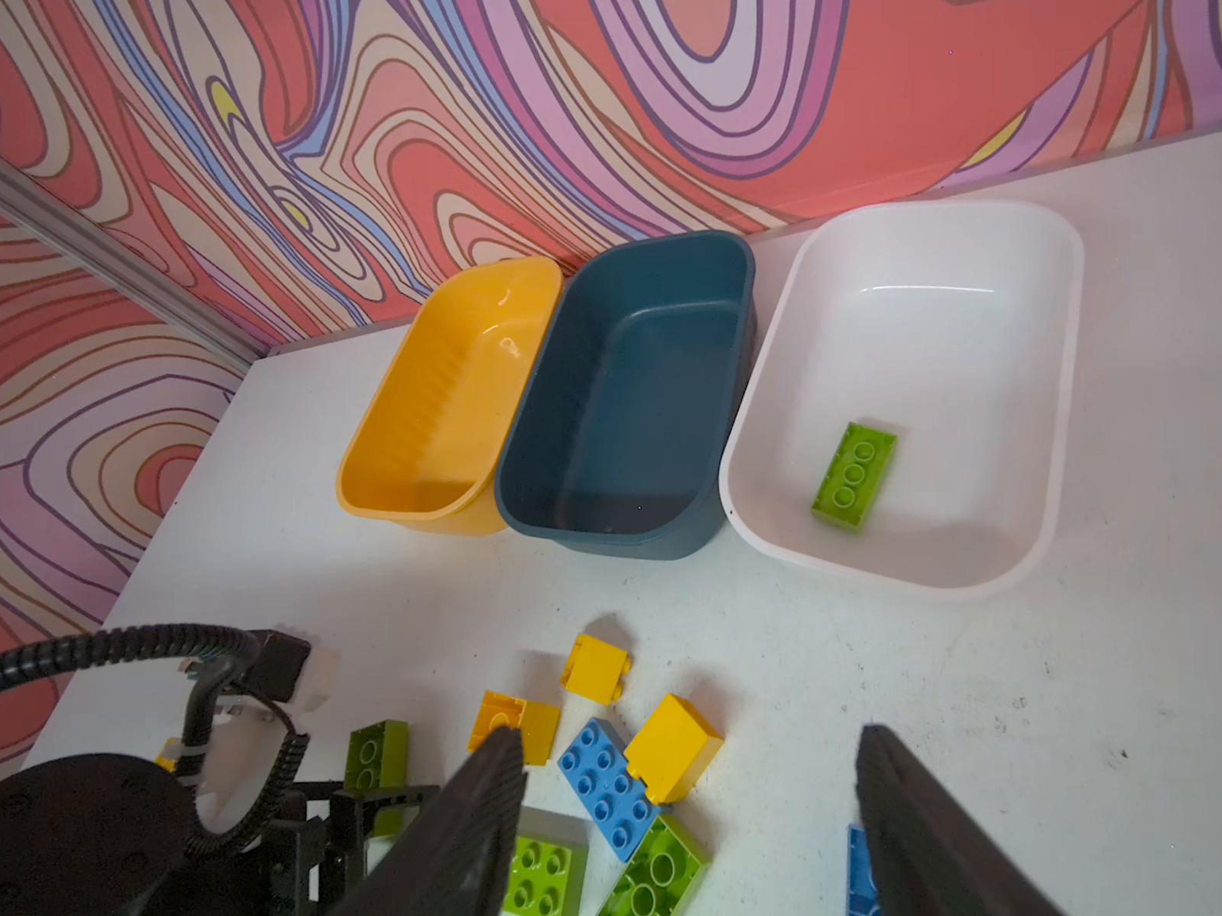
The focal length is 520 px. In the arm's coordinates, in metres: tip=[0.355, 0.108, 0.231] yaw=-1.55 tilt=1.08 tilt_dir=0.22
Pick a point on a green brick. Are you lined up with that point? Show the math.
Green brick: pixel (862, 456)
Where the gripper would land if lowered straight down: (821, 795)
Error right in the picture ~ 0.055 m
Error up in the picture ~ 0.171 m
Picture right, in the arm's axes = (cos(yaw), sin(yaw)) = (cos(-1.55), sin(-1.55)) = (0.021, -1.000)
Picture up, in the arm's axes = (-sin(yaw), cos(yaw)) = (1.000, 0.021)
Move = error right * picture right + error up * picture up = 0.055 * (0.021, -1.000) + 0.171 * (1.000, 0.021) = (0.172, -0.051) m
Target = tip + move = (0.355, 0.108) + (0.172, -0.051) = (0.527, 0.057) m
Distance to move = sqrt(0.172**2 + (-0.051)**2) = 0.179 m
Lined up (within 0.02 m)? 0.179 >= 0.02, so no
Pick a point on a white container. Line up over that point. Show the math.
White container: pixel (929, 305)
Where the gripper would land if lowered straight down: (821, 795)
Error right in the picture ~ 0.123 m
Error up in the picture ~ 0.282 m
Picture right, in the arm's axes = (cos(yaw), sin(yaw)) = (cos(-1.55), sin(-1.55)) = (0.021, -1.000)
Picture up, in the arm's axes = (-sin(yaw), cos(yaw)) = (1.000, 0.021)
Move = error right * picture right + error up * picture up = 0.123 * (0.021, -1.000) + 0.282 * (1.000, 0.021) = (0.285, -0.117) m
Target = tip + move = (0.355, 0.108) + (0.285, -0.117) = (0.640, -0.009) m
Distance to move = sqrt(0.285**2 + (-0.117)**2) = 0.308 m
Lined up before the move (within 0.02 m)? 0.308 >= 0.02, so no
